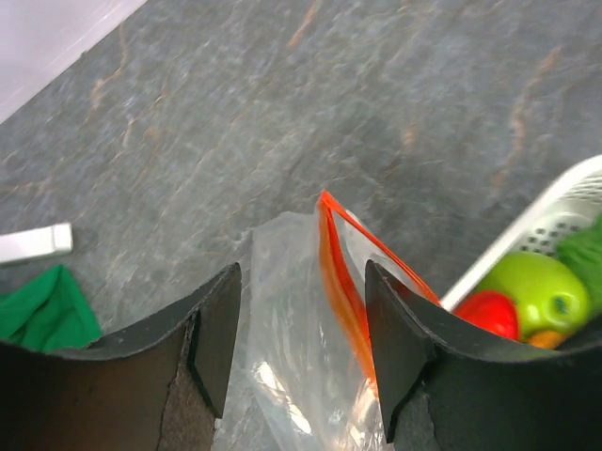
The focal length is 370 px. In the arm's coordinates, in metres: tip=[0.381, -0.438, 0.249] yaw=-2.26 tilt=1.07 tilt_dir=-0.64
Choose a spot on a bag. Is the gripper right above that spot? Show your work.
Bag: at (310, 365)
Where the gripper would land: (326, 287)
Gap right in the image ≈ -0.017 m
Gap up in the image ≈ -0.077 m
Image right, in the arm's axes = (cos(yaw), sin(yaw)) = (cos(-2.26), sin(-2.26)) = (-0.636, -0.772)
Image up, in the arm's axes = (-sin(yaw), cos(yaw)) = (0.772, -0.636)
Move = gap right * image right + gap up * image up = -0.017 * (-0.636, -0.772) + (-0.077) * (0.772, -0.636) = (-0.049, 0.062) m
New position = tip + move = (0.381, -0.438) + (-0.049, 0.062) = (0.332, -0.376) m
Length of the move = sqrt((-0.049)^2 + 0.062^2) = 0.079 m
Lined up (within 0.02 m)? 0.079 >= 0.02, so no
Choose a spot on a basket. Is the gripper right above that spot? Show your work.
Basket: at (569, 206)
Where the gripper would land: (326, 287)
Gap right in the image ≈ 0.238 m
Gap up in the image ≈ 0.074 m
Image right, in the arm's axes = (cos(yaw), sin(yaw)) = (cos(-2.26), sin(-2.26)) = (-0.636, -0.772)
Image up, in the arm's axes = (-sin(yaw), cos(yaw)) = (0.772, -0.636)
Move = gap right * image right + gap up * image up = 0.238 * (-0.636, -0.772) + 0.074 * (0.772, -0.636) = (-0.094, -0.231) m
New position = tip + move = (0.381, -0.438) + (-0.094, -0.231) = (0.287, -0.669) m
Length of the move = sqrt((-0.094)^2 + (-0.231)^2) = 0.249 m
Lined up (within 0.02 m)? 0.249 >= 0.02, so no
